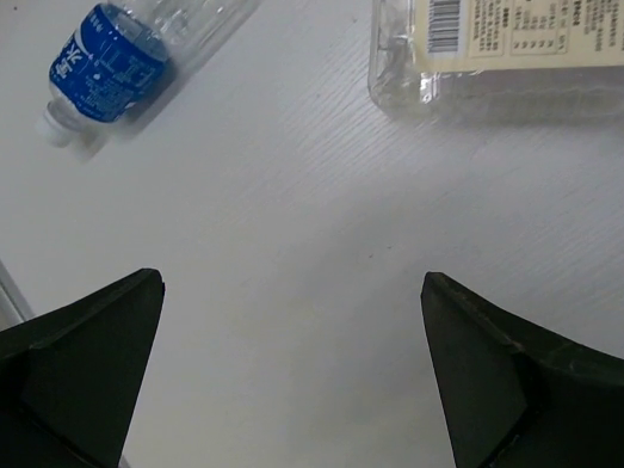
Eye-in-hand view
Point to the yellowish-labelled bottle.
(542, 28)

